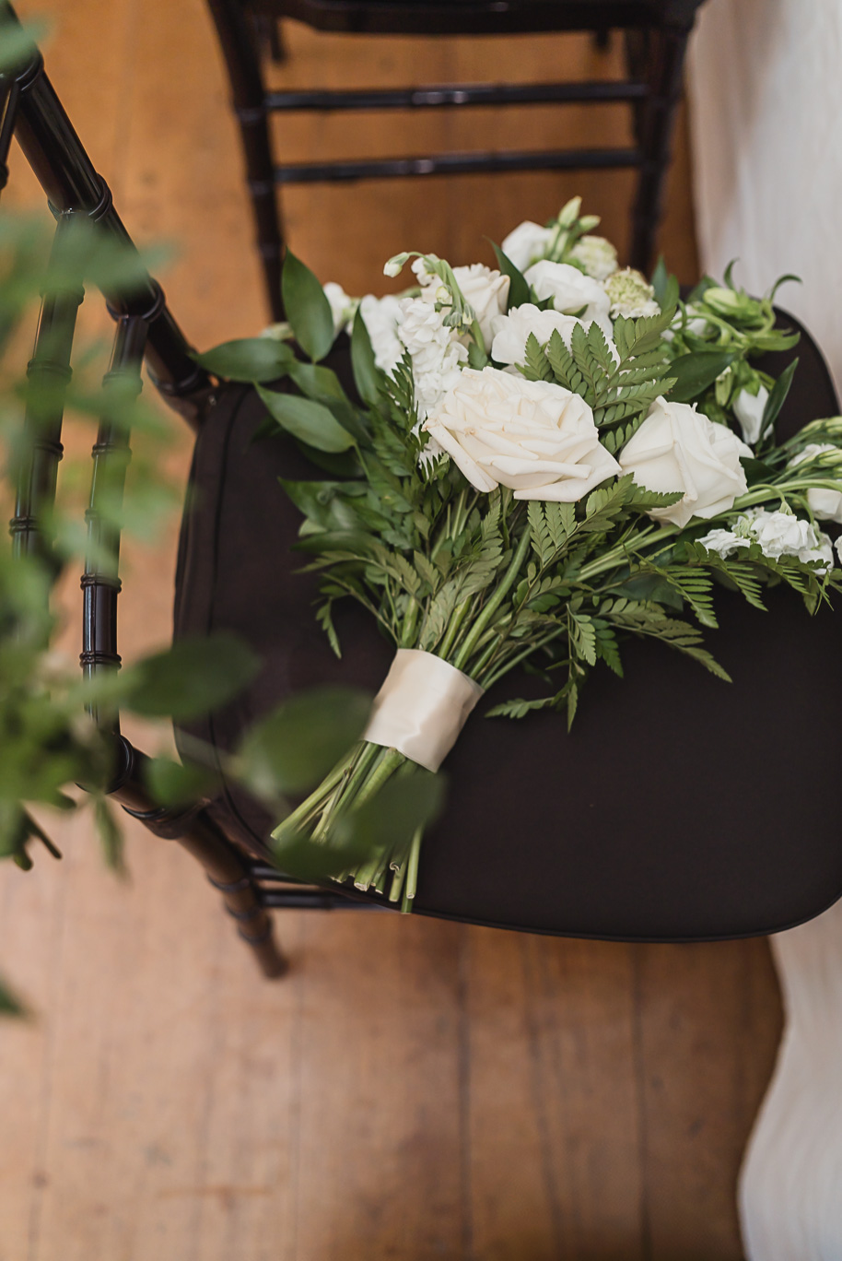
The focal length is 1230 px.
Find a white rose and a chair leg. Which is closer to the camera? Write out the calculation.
White rose: at (520, 437), depth ~ 62.2 cm
Chair leg: at (658, 139), depth ~ 105.4 cm
Comparison: 62.2 < 105.4
Closer: white rose
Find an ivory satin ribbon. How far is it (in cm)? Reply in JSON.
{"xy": [421, 708], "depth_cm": 67.9}
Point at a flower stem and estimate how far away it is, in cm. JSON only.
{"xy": [495, 600], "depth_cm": 68.5}
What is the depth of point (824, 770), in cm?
74.3
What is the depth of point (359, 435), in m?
0.763
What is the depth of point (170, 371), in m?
0.845
